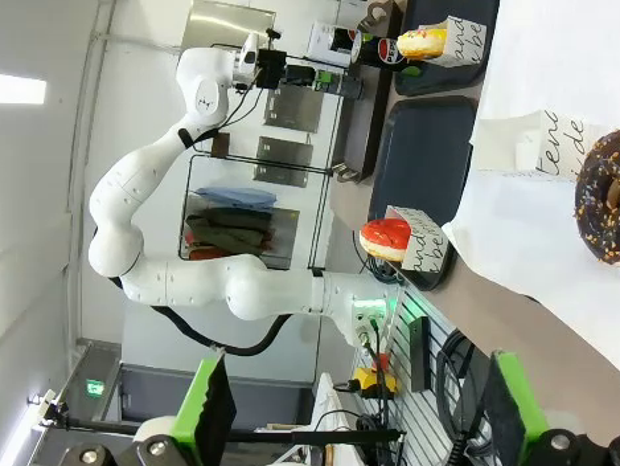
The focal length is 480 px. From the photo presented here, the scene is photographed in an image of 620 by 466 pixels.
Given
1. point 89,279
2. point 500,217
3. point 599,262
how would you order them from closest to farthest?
point 599,262, point 500,217, point 89,279

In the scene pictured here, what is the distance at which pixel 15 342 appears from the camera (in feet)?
9.996

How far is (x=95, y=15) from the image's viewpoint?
11.666ft

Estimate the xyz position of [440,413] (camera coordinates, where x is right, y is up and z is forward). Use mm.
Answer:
(237, -334, 816)

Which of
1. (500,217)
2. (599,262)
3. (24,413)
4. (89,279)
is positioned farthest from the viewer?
(89,279)

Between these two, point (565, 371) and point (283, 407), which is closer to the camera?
point (565, 371)

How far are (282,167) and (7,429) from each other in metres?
3.035

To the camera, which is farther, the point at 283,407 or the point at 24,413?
the point at 283,407

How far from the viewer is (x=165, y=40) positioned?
3729 millimetres

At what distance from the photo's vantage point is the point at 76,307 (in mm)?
4084

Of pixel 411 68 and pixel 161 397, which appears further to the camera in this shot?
pixel 161 397

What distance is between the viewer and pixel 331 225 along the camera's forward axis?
4082 mm

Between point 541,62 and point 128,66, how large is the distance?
4011mm

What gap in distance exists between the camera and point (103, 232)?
0.973 m

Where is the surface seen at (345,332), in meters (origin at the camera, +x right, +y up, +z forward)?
(0.087, -0.249, 1.173)

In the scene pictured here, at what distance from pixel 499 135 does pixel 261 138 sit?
3567mm

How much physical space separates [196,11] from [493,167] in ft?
12.759

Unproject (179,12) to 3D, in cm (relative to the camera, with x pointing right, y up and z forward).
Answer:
(-113.6, 185.6, 367.4)

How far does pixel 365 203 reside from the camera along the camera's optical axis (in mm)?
970

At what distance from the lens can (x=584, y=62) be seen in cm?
34.8

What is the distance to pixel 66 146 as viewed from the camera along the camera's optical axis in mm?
3555

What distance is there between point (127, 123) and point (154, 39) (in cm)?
76.2

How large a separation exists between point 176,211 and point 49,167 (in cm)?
117.5
